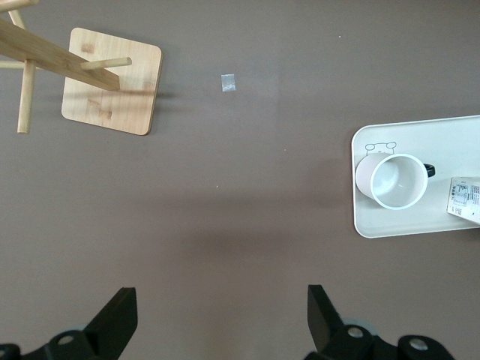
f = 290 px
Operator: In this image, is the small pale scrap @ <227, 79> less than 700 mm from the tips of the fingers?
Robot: yes
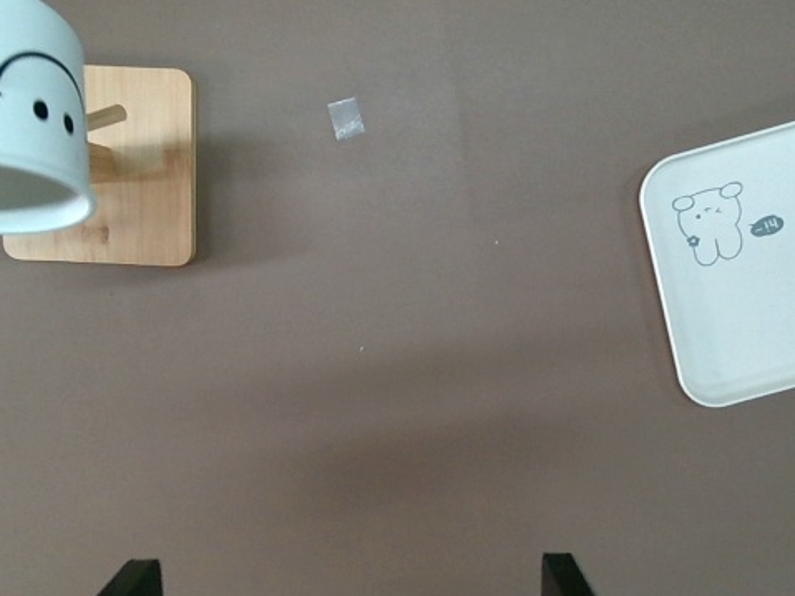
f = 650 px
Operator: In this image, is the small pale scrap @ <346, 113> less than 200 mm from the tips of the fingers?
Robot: no
